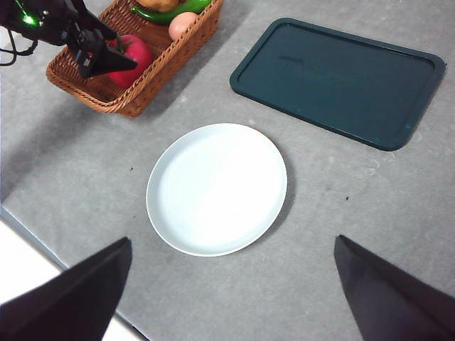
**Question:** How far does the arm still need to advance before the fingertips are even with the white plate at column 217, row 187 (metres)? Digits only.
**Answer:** 0.279

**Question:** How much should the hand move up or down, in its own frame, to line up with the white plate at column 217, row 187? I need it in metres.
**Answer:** 0.102 down

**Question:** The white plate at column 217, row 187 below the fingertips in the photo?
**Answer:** no

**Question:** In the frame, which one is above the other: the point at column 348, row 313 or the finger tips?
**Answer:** the finger tips

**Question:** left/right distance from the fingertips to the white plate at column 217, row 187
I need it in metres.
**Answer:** 0.021 to the left

